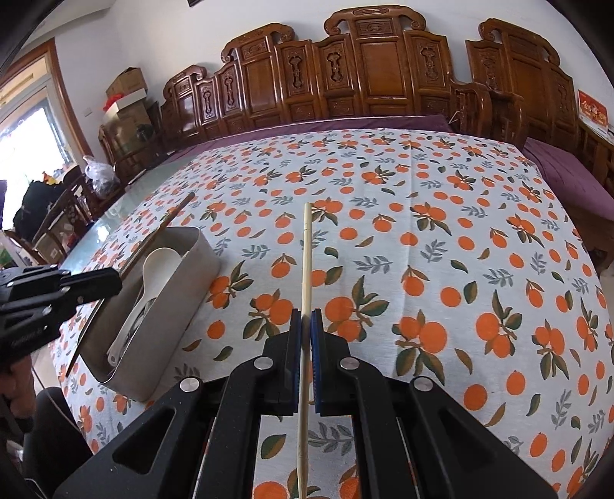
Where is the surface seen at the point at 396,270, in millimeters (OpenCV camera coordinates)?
(89, 11, 220)

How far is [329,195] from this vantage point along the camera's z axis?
13.22 inches

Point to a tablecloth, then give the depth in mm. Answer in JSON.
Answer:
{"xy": [422, 238], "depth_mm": 239}

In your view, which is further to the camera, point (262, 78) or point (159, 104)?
point (159, 104)

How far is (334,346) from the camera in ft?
0.31

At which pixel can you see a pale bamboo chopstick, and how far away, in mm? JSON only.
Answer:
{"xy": [305, 253], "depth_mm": 155}

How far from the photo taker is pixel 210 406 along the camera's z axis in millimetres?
64

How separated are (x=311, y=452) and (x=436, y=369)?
0.11 m

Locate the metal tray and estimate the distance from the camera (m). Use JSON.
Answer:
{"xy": [180, 306], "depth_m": 0.218}

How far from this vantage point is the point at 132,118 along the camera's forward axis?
1.33 metres

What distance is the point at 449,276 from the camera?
19.8 centimetres

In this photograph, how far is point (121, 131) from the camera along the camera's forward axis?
4.271 ft

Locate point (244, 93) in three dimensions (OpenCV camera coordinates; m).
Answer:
(-0.386, -1.036, 1.178)

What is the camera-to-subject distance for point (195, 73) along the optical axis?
3.842 ft

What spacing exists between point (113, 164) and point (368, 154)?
199.3 centimetres

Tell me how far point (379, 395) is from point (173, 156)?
1964mm

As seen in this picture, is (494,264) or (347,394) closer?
(347,394)

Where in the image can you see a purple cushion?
(568,185)

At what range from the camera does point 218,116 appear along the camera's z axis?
1.34 m

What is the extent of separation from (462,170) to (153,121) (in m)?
2.30

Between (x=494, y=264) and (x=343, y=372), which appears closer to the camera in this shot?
(x=343, y=372)
